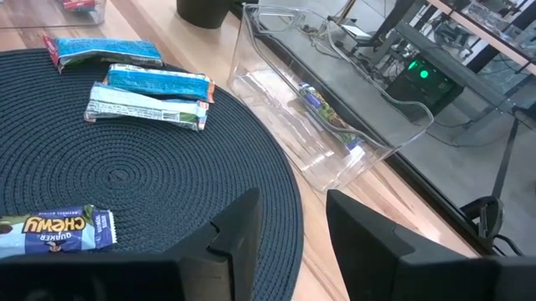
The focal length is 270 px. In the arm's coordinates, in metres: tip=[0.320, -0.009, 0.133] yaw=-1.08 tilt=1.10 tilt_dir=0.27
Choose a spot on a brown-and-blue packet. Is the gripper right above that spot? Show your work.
Brown-and-blue packet: at (54, 230)
Where the gripper would land: (206, 287)
Error right in the image ≈ -0.113 m
Error up in the image ≈ 0.021 m
Image right, in the arm's axes = (cos(yaw), sin(yaw)) = (cos(-1.08), sin(-1.08)) = (0.471, -0.882)
Image up, in the arm's axes = (-sin(yaw), cos(yaw)) = (0.882, 0.471)
Move = error right × image right + error up × image up = -0.113 × (0.471, -0.882) + 0.021 × (0.882, 0.471) = (-0.035, 0.110) m
Target = tip + move = (0.320, -0.009) + (-0.035, 0.110) = (0.285, 0.101) m
Distance to move = √((-0.035)² + 0.110²) = 0.115 m
Lined up (within 0.02 m)? 0.115 ≥ 0.02, so no
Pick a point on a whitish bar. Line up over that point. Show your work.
Whitish bar: at (146, 109)
Where the gripper would land: (206, 287)
Error right in the image ≈ -0.091 m
Error up in the image ≈ 0.159 m
Image right, in the arm's axes = (cos(yaw), sin(yaw)) = (cos(-1.08), sin(-1.08)) = (0.471, -0.882)
Image up, in the arm's axes = (-sin(yaw), cos(yaw)) = (0.882, 0.471)
Move = error right × image right + error up × image up = -0.091 × (0.471, -0.882) + 0.159 × (0.882, 0.471) = (0.097, 0.155) m
Target = tip + move = (0.320, -0.009) + (0.097, 0.155) = (0.417, 0.146) m
Distance to move = √(0.097² + 0.155²) = 0.183 m
Lined up before moving (within 0.02 m)? 0.183 ≥ 0.02, so no
